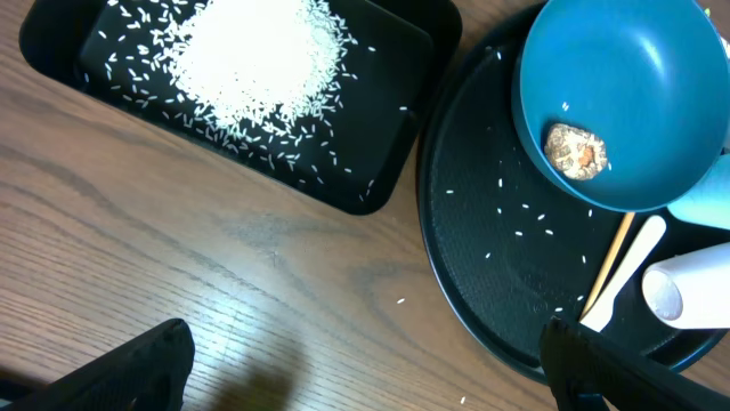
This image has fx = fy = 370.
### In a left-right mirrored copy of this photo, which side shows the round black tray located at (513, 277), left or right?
left

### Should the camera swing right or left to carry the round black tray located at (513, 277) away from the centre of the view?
left

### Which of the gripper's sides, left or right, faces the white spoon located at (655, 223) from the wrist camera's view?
right

